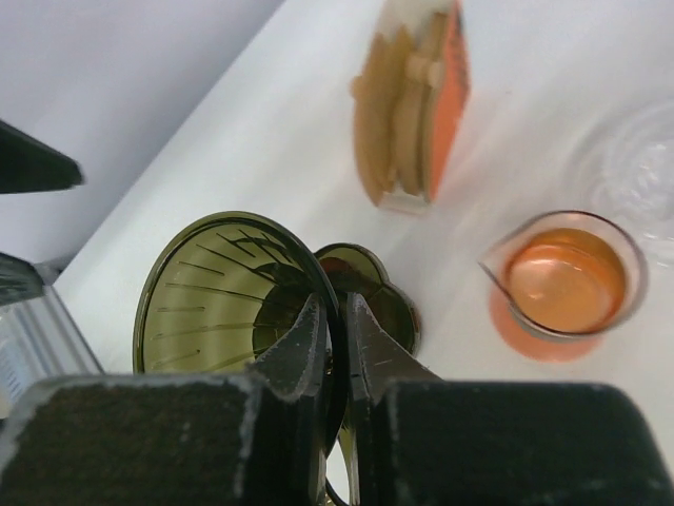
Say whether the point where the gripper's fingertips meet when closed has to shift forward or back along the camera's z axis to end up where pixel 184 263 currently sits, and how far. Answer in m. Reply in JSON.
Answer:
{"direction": "forward", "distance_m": 0.024}

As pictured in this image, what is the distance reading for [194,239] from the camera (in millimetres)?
166

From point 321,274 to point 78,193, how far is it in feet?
1.856

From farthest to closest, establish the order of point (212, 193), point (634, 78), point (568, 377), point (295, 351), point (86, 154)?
point (86, 154) > point (212, 193) > point (634, 78) > point (568, 377) > point (295, 351)

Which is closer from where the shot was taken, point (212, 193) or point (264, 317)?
point (264, 317)

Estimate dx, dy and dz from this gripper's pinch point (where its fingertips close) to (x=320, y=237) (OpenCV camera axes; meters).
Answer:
(-0.021, -0.036, 0.282)

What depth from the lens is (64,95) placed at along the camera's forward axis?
47.9 centimetres

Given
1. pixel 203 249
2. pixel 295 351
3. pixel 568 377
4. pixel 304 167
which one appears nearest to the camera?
pixel 295 351

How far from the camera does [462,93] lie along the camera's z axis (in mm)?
388

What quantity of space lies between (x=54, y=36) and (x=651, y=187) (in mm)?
603

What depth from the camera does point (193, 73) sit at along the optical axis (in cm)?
56.5

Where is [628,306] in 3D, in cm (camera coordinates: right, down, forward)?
(15.4, 2.7, 21.9)

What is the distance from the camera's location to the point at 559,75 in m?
0.389

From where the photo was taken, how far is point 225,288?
189 millimetres

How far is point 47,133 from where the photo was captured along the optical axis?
492 mm

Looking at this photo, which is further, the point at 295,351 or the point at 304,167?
the point at 304,167

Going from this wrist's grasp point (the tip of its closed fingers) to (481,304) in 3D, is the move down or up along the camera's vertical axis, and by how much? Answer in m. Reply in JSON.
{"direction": "down", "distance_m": 0.025}

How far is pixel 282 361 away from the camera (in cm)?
8.6

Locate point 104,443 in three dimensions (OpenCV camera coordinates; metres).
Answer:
(-0.018, 0.014, 0.031)

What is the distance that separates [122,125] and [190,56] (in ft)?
0.424

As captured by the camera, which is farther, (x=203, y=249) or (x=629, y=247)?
(x=629, y=247)

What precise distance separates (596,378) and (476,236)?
14.7 cm

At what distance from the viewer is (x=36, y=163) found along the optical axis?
186 millimetres

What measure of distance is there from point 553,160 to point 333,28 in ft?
1.029

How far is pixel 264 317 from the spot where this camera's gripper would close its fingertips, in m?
0.061

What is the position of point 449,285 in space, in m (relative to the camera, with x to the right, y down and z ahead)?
(0.097, 0.026, 0.372)

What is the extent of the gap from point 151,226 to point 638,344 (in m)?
0.528
